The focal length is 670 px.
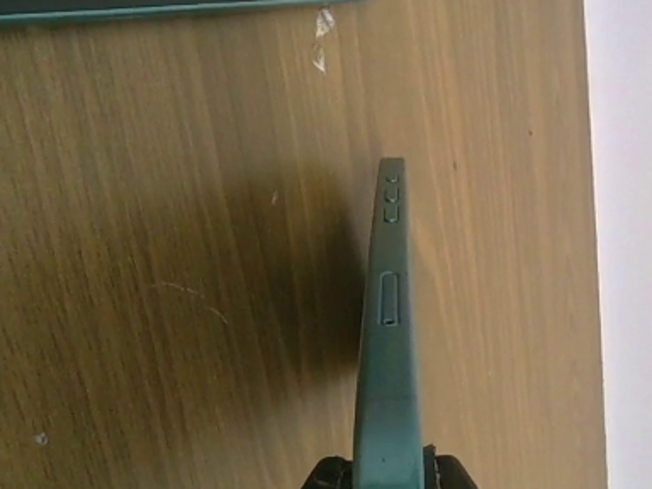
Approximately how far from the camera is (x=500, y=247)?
296 millimetres

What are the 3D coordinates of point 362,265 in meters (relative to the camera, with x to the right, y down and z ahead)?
(0.012, 0.007, 0.210)

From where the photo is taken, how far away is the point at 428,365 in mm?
246

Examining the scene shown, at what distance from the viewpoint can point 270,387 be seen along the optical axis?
17.8cm

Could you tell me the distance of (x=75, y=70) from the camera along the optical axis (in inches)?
5.21

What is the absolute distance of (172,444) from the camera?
0.152 metres

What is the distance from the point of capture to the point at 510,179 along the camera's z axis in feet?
0.992

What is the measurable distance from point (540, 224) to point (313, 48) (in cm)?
19.3

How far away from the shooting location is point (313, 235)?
0.624 feet

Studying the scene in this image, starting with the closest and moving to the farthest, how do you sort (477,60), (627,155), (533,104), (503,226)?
(477,60) → (503,226) → (533,104) → (627,155)

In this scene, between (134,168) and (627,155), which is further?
(627,155)

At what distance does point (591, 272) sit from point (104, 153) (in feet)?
1.154

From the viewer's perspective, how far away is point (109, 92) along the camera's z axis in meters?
0.138

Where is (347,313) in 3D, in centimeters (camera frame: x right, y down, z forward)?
(0.7, 2.1, 20.5)

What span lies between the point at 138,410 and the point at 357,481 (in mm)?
81

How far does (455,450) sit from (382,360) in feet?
0.621

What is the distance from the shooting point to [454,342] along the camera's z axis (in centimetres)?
26.3

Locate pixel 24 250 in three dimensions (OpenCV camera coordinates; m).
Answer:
(-0.054, 0.001, 0.125)

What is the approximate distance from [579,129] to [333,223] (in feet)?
0.808

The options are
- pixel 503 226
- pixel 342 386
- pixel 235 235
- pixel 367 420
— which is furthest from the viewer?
pixel 503 226

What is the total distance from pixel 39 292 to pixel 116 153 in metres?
0.032

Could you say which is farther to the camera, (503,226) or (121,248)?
(503,226)

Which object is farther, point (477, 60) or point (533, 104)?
point (533, 104)
